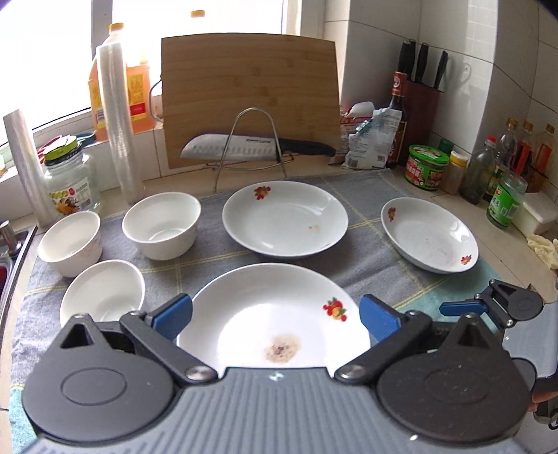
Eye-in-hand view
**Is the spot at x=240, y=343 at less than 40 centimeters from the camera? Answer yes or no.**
Yes

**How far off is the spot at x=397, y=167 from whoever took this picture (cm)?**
Depth: 61.6 centimeters.

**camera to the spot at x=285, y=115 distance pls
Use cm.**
It's roughly 46.8 centimeters from the lens.

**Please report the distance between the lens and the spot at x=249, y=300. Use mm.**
Looks like 284 millimeters.

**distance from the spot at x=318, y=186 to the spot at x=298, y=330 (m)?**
Looks like 0.318 meters.

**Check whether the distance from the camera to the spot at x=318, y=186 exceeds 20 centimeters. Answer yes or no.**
Yes

